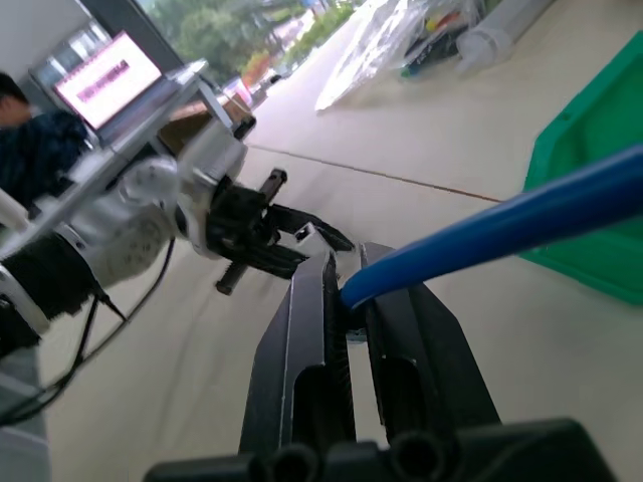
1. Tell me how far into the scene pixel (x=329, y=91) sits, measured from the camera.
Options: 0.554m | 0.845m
0.554m
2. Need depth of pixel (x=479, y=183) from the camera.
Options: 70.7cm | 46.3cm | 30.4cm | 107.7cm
30.4cm
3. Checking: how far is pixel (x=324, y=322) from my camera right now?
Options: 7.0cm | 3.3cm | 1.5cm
7.0cm
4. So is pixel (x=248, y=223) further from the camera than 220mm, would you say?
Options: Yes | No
Yes
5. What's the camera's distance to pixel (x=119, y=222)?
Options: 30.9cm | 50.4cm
30.9cm
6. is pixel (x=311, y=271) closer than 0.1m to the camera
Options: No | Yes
Yes
